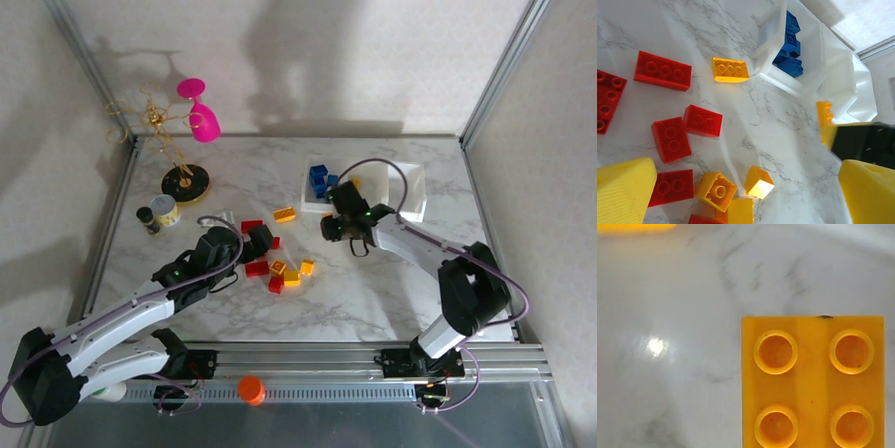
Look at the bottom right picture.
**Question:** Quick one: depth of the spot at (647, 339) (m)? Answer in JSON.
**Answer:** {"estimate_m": 0.208}

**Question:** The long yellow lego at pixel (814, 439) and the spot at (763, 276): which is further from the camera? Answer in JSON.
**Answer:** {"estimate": "spot at (763, 276)"}

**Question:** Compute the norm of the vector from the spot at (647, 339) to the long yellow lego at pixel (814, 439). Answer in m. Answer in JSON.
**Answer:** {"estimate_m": 0.144}

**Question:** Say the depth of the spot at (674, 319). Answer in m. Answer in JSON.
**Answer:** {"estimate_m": 0.205}

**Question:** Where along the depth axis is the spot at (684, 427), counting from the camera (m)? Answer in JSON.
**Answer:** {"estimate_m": 0.196}

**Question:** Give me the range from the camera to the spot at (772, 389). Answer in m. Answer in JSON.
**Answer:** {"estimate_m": 0.082}

